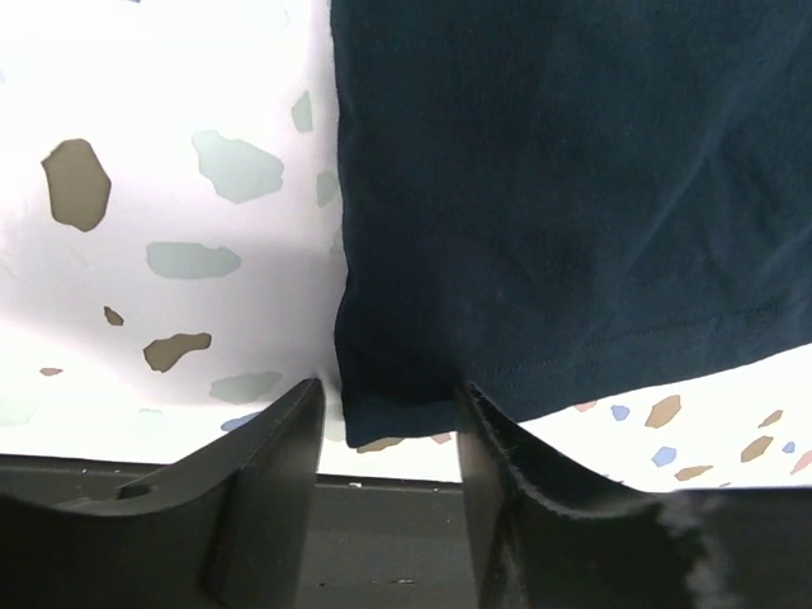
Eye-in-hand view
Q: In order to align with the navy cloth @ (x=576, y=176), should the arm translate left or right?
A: right
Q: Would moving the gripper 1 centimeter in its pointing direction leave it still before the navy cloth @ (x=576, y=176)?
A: yes
